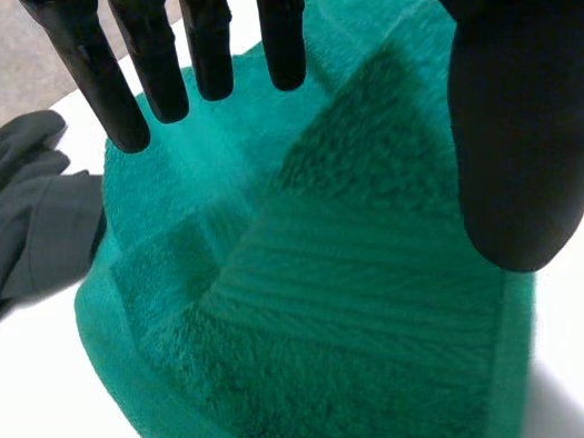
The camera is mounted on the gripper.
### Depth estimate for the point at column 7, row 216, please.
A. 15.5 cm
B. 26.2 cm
B

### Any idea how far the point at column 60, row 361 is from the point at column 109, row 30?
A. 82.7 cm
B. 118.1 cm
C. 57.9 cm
C

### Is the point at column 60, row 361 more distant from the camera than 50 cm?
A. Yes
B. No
B

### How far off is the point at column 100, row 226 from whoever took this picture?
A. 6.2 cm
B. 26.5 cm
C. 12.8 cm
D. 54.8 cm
B

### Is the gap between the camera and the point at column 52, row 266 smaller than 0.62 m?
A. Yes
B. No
A

